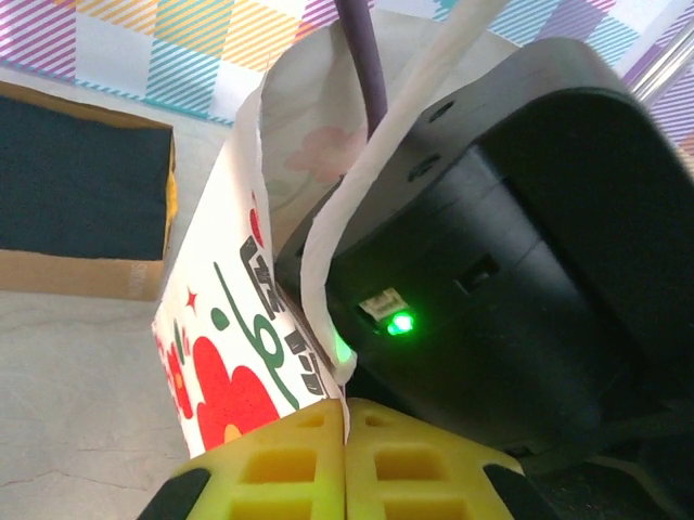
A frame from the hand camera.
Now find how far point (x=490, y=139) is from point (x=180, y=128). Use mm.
The distance is about 598 mm.
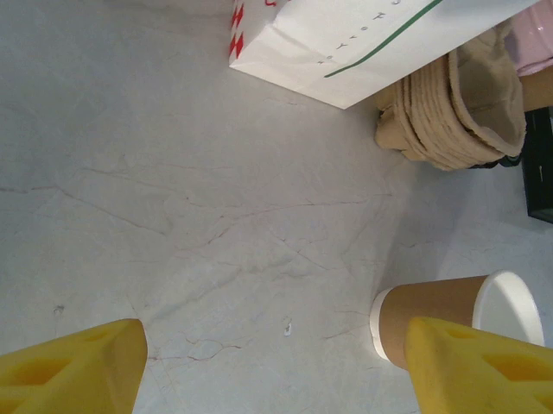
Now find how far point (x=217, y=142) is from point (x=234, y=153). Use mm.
The distance is about 14 mm.
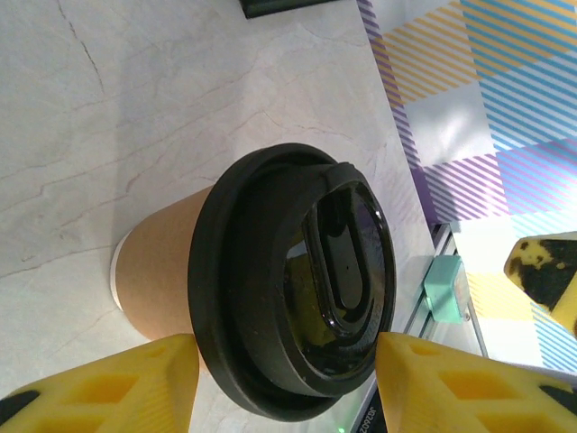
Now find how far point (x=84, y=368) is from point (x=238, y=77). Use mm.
The distance is about 198 mm.
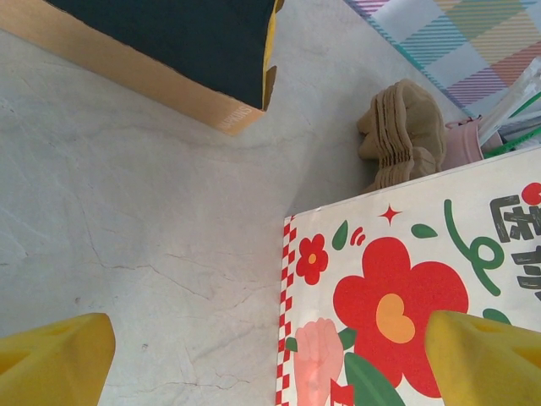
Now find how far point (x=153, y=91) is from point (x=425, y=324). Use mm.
The distance is about 272 mm.
